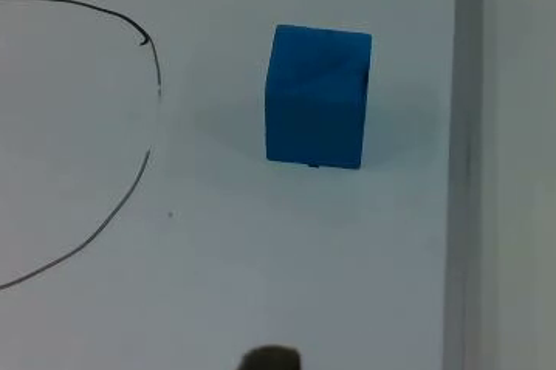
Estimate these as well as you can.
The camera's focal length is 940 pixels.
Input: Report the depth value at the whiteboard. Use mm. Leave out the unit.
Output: 498
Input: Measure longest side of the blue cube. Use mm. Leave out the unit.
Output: 68
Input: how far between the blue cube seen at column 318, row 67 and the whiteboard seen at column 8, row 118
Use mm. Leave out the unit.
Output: 171
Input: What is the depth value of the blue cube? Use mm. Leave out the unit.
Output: 453
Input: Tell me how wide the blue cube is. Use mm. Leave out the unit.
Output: 48
